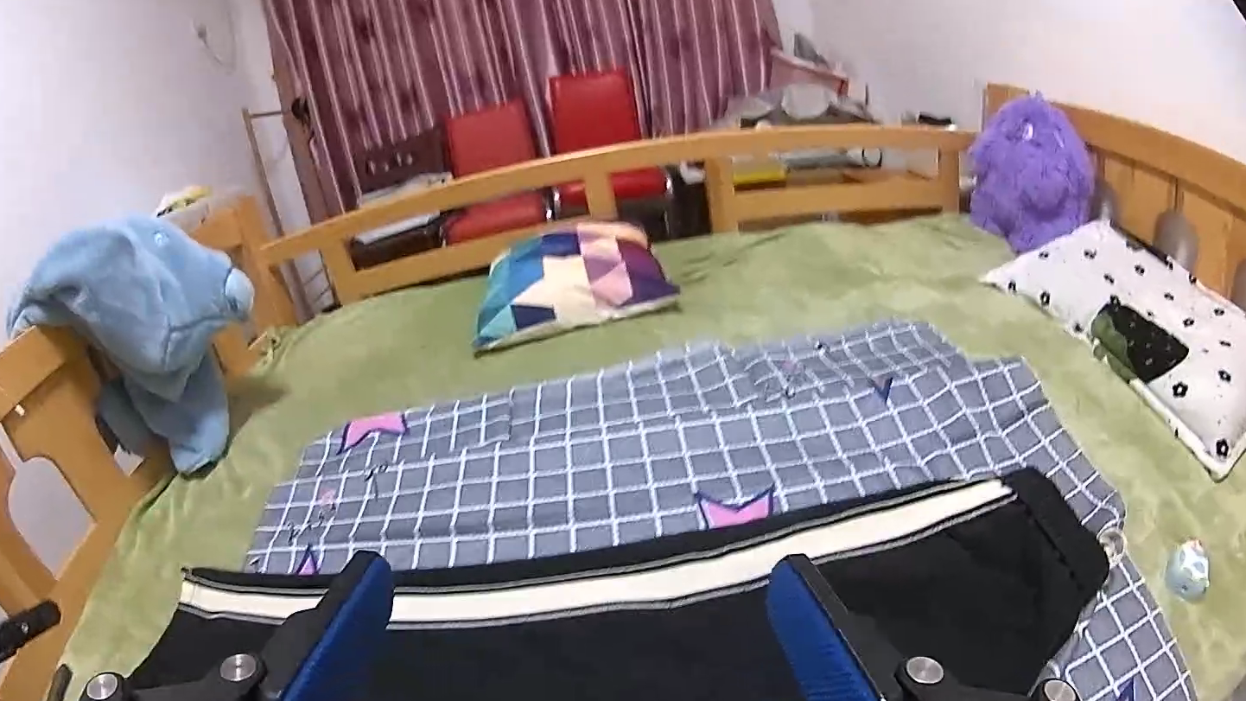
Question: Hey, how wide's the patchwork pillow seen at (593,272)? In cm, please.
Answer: Around 31.3 centimetres, I'd say.

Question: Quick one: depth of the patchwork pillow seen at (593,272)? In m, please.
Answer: It's roughly 0.901 metres from the lens.

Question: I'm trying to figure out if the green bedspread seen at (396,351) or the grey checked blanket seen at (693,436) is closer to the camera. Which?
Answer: Looks like the grey checked blanket.

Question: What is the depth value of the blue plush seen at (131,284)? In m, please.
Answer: Depth: 0.585 metres.

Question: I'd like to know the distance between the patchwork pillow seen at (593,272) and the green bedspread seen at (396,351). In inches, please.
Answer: 15.9 inches

